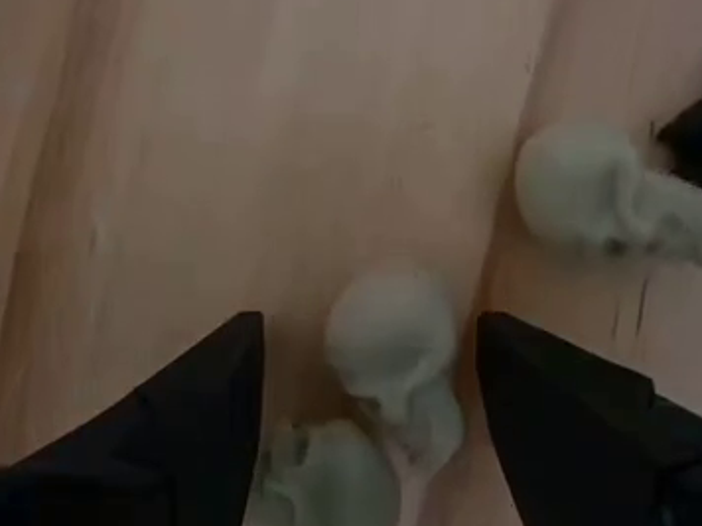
Input: What's the straight-line gap from fingertip to the pale skull? Reply in plain English.
Output: About 9 mm from the pale skull.
